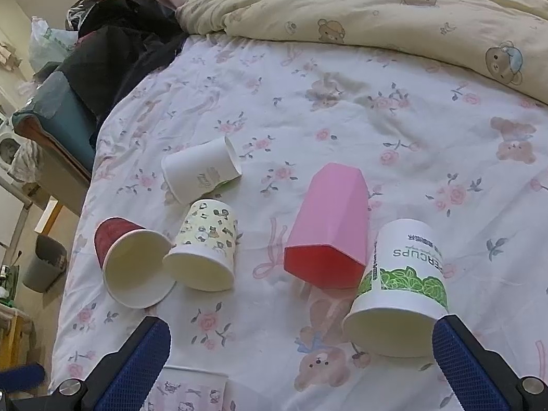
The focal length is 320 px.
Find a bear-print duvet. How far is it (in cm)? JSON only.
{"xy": [495, 2], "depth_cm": 33.4}
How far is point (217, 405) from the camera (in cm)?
21.7
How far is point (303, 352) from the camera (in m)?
0.245
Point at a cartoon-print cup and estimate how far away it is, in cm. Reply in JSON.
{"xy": [205, 249], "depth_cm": 27.0}
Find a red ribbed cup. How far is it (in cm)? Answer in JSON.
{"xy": [131, 263], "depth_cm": 30.4}
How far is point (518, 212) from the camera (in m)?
0.230
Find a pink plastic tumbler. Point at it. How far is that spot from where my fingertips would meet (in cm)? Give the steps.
Where the fingertips would meet: pixel (303, 316), depth ≈ 12.9 cm
Pink plastic tumbler: pixel (330, 228), depth ≈ 23.4 cm
Ahead = object depth - fingertip depth = 23.4 - 12.9 = 10.5 cm
Right of the fingertips ≈ 2.0 cm
Down from the fingertips ≈ -3.6 cm
Straight-line distance = √(ahead² + right² + down²) = √(10.5² + 2.0² + (-3.6)²) = 11.3 cm
